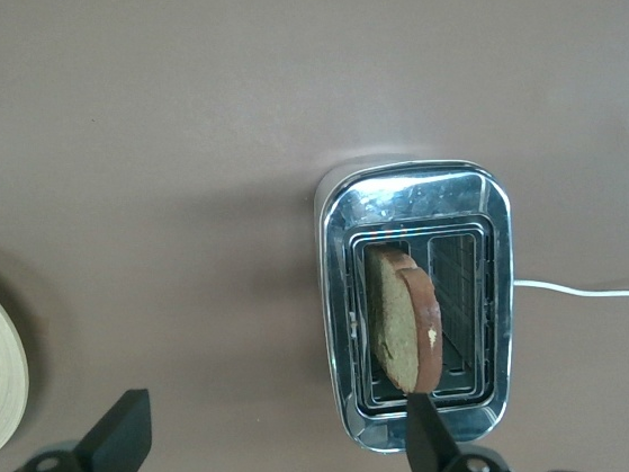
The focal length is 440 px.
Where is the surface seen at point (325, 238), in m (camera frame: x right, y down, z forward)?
(0.009, 0.002, 0.340)

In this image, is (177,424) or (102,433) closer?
(102,433)

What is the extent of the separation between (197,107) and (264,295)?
23.3 centimetres

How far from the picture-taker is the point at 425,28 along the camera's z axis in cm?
48.2

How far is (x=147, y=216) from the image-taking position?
1.678ft

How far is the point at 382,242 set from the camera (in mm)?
364

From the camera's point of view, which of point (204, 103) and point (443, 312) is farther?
point (204, 103)

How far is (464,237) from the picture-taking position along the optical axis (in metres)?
0.365

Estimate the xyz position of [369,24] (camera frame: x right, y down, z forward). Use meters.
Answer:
(0.060, -0.232, 0.479)

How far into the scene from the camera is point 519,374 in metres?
0.565

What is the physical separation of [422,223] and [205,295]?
11.93 inches

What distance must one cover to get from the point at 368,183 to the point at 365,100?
19.7 cm

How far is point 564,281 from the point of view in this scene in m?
0.542

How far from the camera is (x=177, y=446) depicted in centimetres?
56.9

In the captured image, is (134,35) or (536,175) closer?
(134,35)

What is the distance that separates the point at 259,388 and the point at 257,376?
0.053 ft

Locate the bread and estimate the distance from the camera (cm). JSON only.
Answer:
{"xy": [404, 318], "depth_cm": 31.5}

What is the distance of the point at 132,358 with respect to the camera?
0.544m
